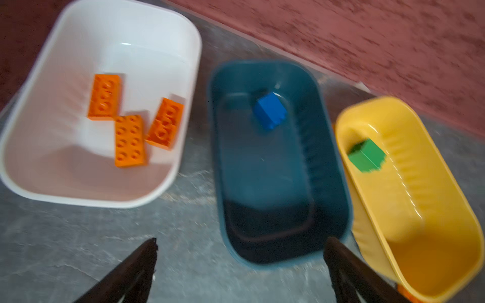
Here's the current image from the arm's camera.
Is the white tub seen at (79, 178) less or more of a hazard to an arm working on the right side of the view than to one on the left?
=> less
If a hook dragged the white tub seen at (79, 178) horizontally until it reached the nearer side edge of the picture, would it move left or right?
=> left
